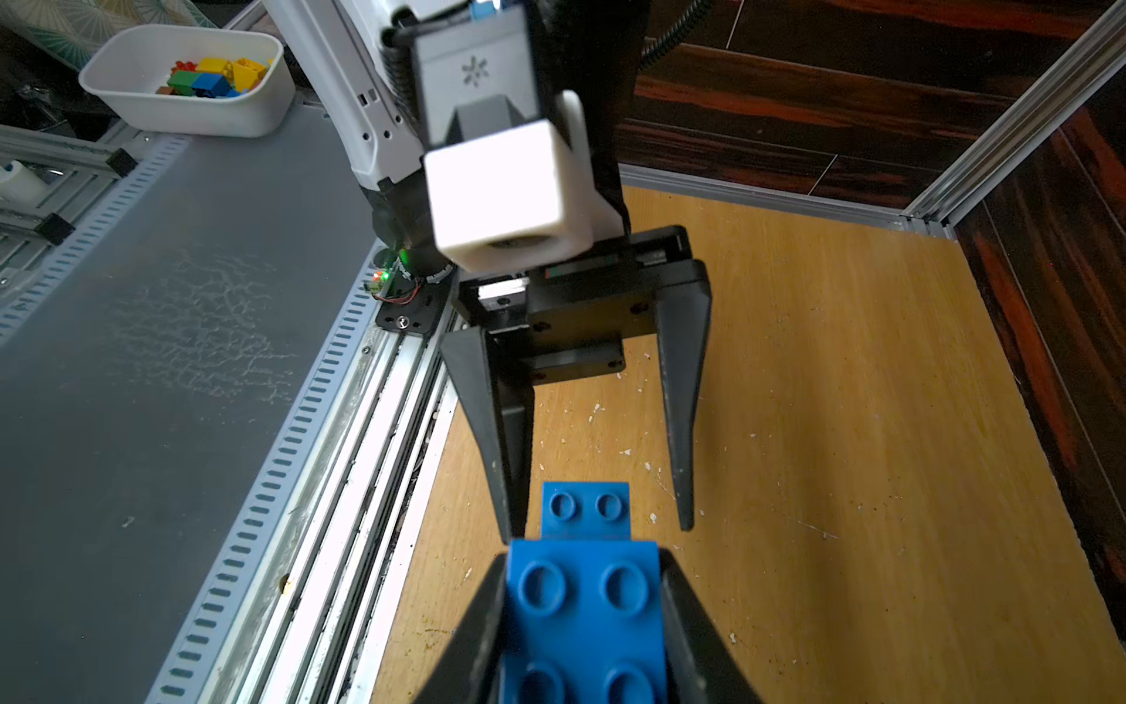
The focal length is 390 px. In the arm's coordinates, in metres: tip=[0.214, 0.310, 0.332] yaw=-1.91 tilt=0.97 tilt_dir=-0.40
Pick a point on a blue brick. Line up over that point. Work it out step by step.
Blue brick: pixel (584, 507)
Going straight down, the gripper lands at: (572, 573)
Error right in the picture ≈ 0.003 m
Error up in the picture ≈ 0.014 m
Picture right, in the arm's axes = (cos(yaw), sin(yaw)) = (cos(-1.91), sin(-1.91)) = (-0.333, -0.943)
Picture up, in the arm's axes = (-sin(yaw), cos(yaw)) = (0.943, -0.333)
Move = error right × picture right + error up × picture up = 0.003 × (-0.333, -0.943) + 0.014 × (0.943, -0.333) = (0.012, -0.007) m
Target = tip + move = (0.214, 0.310) + (0.012, -0.007) = (0.226, 0.303) m
Distance to move = √(0.012² + (-0.007)²) = 0.014 m
Lined up before moving (within 0.02 m)? 0.014 < 0.02, so yes
